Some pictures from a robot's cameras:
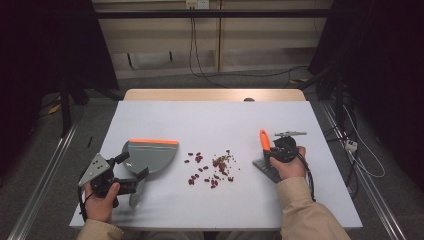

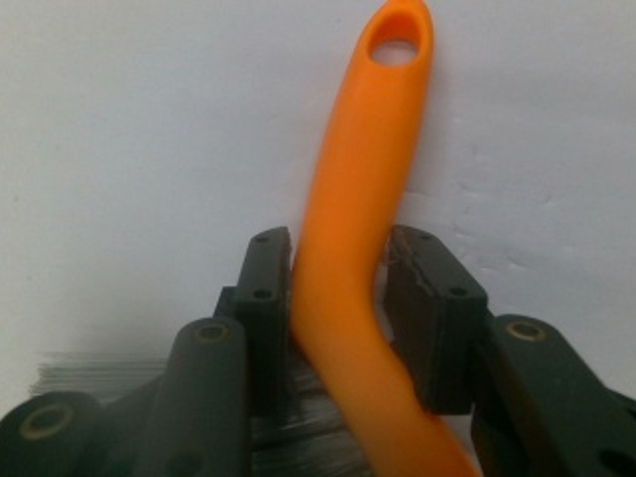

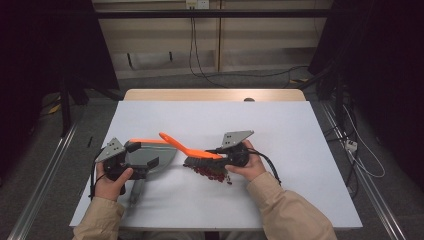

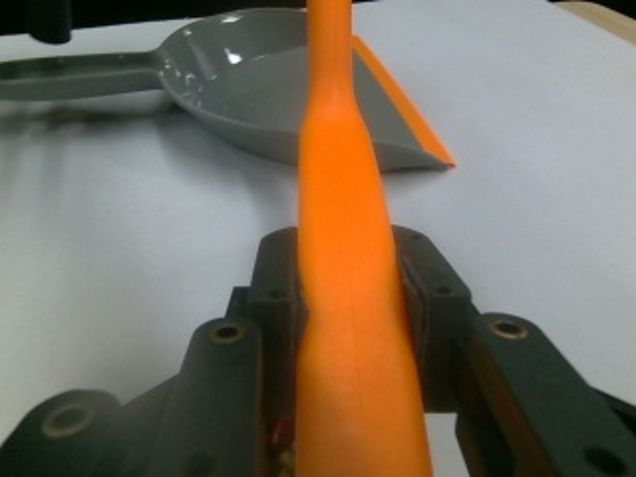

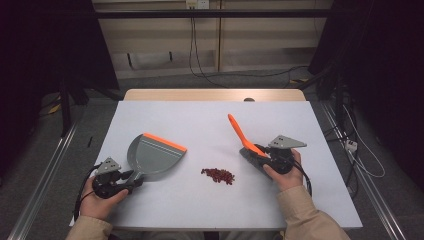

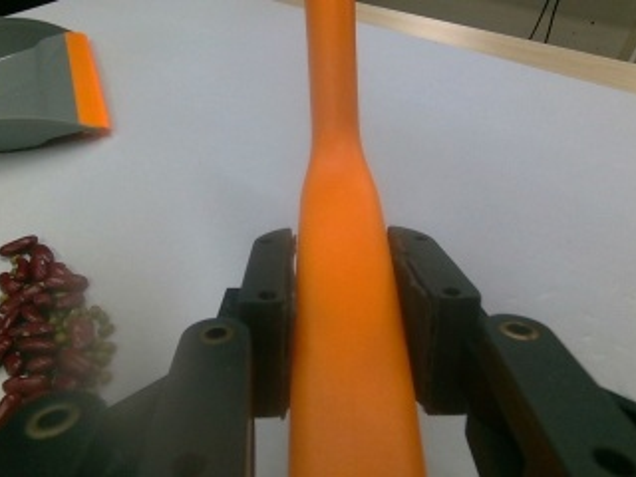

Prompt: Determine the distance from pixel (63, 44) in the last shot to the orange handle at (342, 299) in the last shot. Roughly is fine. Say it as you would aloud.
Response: thirty-six centimetres

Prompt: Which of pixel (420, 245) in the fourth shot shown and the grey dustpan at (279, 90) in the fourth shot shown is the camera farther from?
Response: the grey dustpan at (279, 90) in the fourth shot shown

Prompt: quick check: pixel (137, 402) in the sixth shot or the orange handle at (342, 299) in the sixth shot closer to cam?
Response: pixel (137, 402) in the sixth shot

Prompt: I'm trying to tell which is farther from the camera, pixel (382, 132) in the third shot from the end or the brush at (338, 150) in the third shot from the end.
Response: pixel (382, 132) in the third shot from the end

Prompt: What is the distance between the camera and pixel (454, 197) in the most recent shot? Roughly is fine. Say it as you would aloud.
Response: twenty-two centimetres

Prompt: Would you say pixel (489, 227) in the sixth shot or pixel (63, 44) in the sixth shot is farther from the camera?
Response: pixel (63, 44) in the sixth shot

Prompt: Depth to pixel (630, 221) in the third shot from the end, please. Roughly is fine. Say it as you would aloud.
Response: twenty centimetres

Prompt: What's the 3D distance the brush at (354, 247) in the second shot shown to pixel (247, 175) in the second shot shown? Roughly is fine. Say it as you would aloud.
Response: five centimetres

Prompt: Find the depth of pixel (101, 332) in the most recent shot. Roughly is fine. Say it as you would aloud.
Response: sixteen centimetres

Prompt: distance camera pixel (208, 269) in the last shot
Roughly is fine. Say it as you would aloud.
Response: nineteen centimetres

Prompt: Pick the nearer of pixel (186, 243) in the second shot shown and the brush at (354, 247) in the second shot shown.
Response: the brush at (354, 247) in the second shot shown

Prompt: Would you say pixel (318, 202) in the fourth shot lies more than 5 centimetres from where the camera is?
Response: yep

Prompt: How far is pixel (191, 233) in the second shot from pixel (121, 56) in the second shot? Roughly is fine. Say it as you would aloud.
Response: eight centimetres

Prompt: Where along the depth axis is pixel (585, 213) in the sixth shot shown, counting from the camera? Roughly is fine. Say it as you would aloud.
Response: twenty-one centimetres

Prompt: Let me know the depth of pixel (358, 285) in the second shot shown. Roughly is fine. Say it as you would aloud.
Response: nine centimetres

